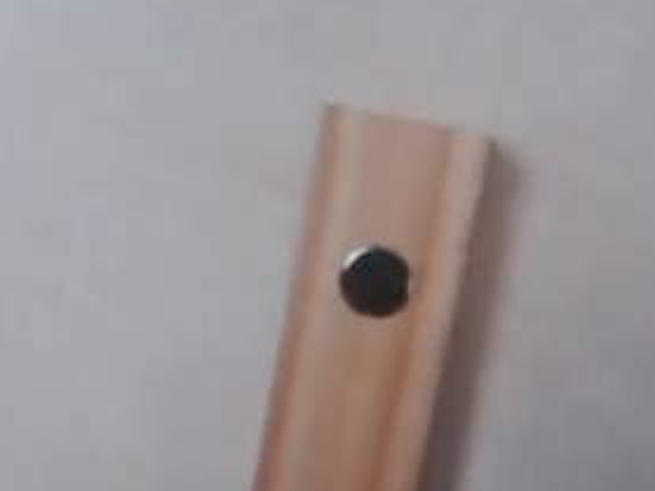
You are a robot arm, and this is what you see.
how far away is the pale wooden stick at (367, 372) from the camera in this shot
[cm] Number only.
12.0

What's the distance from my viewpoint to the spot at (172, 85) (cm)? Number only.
12.4

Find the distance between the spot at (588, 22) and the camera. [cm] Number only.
11.9

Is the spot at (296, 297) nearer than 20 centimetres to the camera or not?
yes

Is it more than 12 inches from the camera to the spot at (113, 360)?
no

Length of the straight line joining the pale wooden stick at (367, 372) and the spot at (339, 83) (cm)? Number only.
3.0

